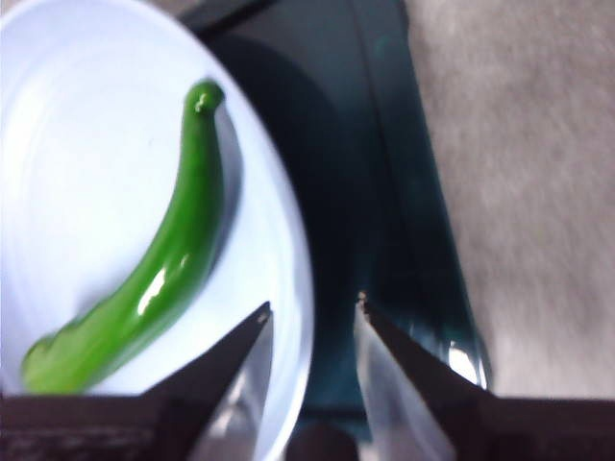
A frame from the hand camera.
Q1. In which direction and by how much should the end effector translate sideways to align with the pepper located at (163, 275)?
A. right: 0.053 m
B. left: 0.053 m
A1. B. left: 0.053 m

Q2. Determine the axial distance between the fingertips and the pepper located at (163, 275).
A. 0.094 m
B. 0.052 m
C. 0.029 m
A2. C. 0.029 m

